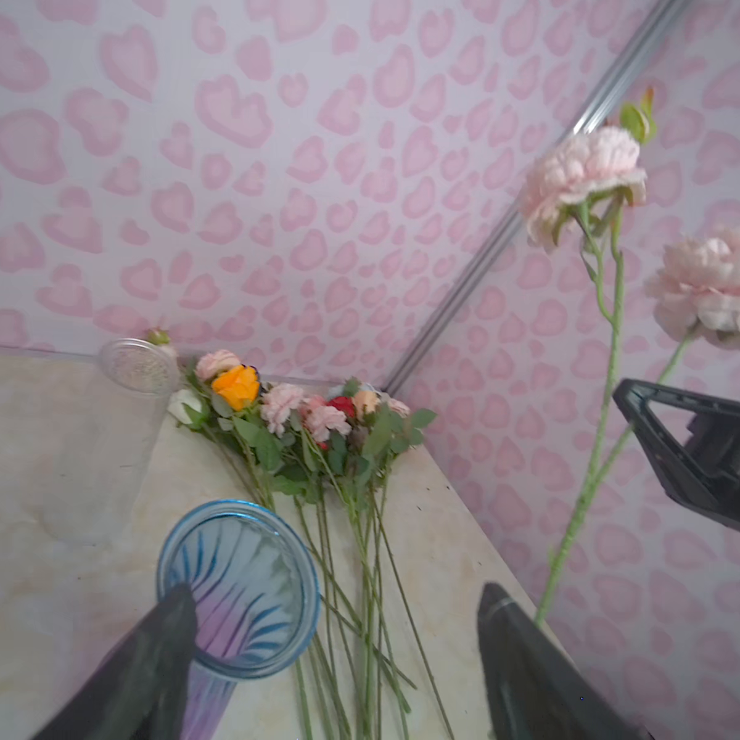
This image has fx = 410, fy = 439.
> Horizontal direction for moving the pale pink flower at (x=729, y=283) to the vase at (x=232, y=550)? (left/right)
Left
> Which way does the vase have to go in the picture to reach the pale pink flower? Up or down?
Up
